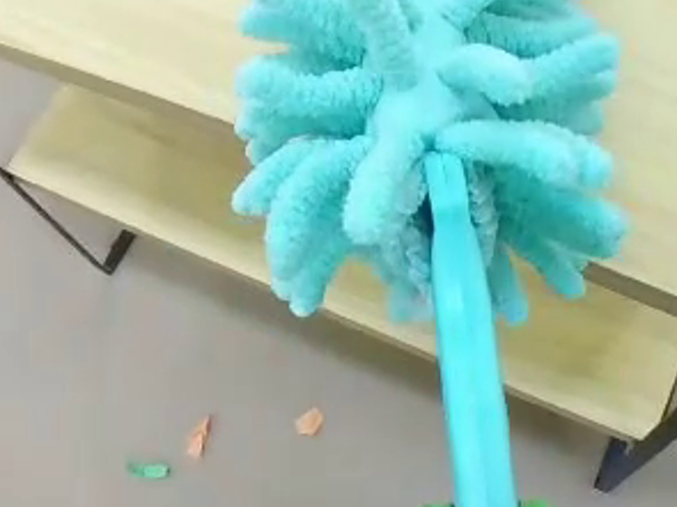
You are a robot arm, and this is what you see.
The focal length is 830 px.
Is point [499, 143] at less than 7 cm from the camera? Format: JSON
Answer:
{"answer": false}
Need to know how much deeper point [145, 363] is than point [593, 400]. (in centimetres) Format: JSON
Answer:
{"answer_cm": 21.9}
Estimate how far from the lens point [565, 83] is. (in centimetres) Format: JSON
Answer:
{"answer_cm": 15.7}
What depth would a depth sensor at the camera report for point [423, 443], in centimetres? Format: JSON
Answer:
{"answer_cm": 53.6}
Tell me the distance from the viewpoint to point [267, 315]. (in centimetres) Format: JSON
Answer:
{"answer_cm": 59.0}
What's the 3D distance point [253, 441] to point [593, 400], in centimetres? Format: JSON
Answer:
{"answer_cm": 26.4}
